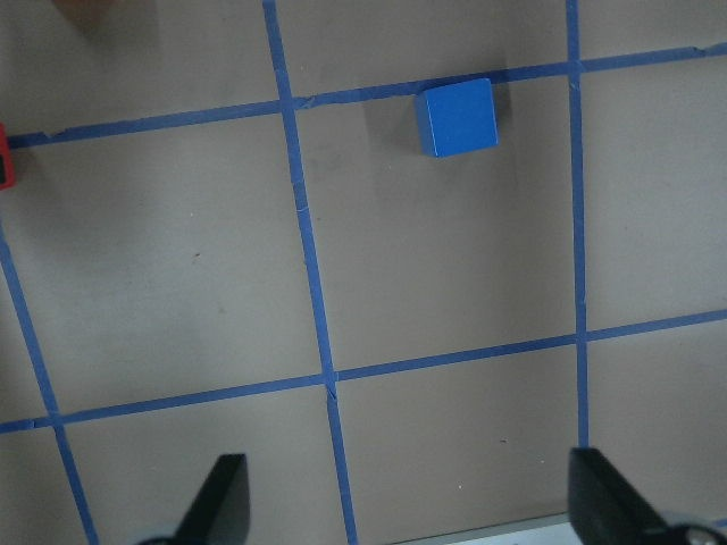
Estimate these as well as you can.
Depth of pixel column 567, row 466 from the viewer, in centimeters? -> 53.2
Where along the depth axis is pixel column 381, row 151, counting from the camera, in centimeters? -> 43.9
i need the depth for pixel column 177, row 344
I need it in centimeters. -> 46.4
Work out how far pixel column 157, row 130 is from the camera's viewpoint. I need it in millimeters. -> 419
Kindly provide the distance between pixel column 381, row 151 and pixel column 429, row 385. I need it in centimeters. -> 22.0
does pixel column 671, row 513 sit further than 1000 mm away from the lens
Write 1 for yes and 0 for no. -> 0
